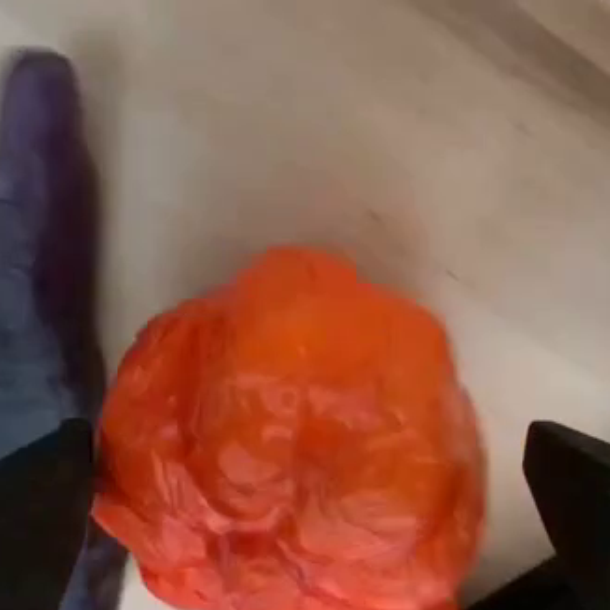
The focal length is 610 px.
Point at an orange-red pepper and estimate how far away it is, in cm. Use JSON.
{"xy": [295, 448], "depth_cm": 9.1}
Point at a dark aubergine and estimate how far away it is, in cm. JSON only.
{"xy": [34, 301], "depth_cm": 11.7}
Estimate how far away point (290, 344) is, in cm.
9.3
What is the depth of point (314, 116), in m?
0.108
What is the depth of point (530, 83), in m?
0.100
